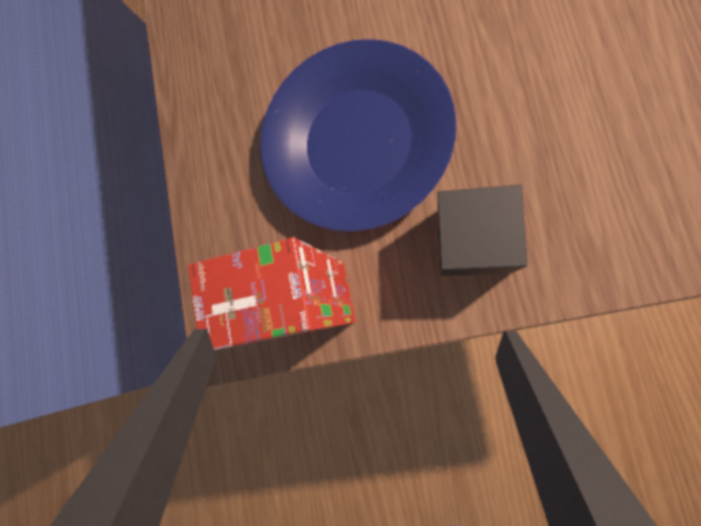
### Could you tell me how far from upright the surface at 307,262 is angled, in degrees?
0

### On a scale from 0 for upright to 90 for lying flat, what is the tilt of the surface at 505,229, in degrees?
90

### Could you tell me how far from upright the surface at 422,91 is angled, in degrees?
62

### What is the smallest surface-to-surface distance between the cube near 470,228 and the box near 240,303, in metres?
0.074

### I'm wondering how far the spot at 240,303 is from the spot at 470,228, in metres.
0.153

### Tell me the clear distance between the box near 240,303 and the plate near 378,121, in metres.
0.024

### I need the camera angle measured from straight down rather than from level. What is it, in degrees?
14

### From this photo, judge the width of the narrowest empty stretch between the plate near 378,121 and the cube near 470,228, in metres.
0.009

